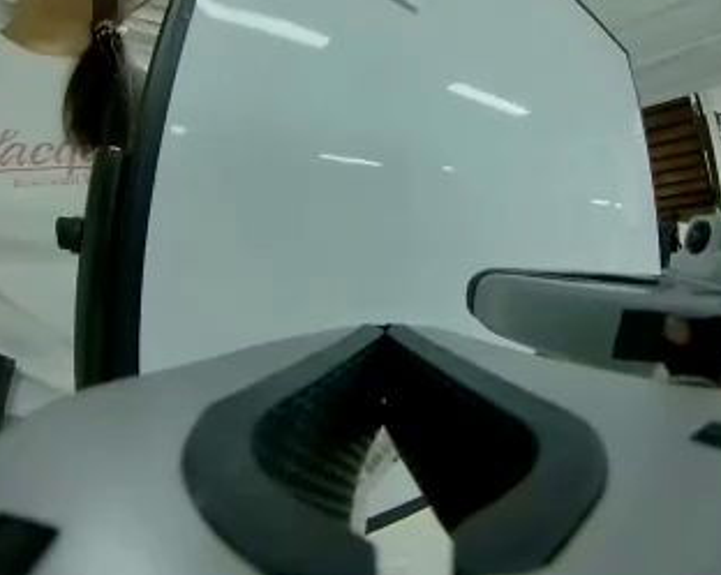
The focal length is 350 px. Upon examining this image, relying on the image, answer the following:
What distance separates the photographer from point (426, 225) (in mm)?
334

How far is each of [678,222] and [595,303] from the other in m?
3.943

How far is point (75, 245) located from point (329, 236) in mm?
180

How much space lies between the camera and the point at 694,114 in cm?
214.5

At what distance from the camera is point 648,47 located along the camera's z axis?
66.18 inches

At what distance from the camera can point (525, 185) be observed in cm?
42.2

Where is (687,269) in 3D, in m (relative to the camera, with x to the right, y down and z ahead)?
(0.162, 0.004, 0.139)

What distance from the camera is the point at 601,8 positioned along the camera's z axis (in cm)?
143.6

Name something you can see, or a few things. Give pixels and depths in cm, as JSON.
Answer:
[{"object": "whiteboard", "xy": [359, 155], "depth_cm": 28.6}]

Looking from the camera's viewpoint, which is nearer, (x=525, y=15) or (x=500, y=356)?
(x=500, y=356)

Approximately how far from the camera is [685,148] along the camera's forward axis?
2350mm

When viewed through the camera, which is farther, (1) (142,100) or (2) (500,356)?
(1) (142,100)

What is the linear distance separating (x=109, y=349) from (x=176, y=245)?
0.257 ft

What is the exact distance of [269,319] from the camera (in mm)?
262

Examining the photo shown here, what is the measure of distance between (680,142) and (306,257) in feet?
12.772

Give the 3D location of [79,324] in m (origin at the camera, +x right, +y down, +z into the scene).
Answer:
(-0.171, 0.034, 0.194)

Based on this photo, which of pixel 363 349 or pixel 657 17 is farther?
pixel 657 17

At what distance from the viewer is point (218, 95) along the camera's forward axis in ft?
0.712
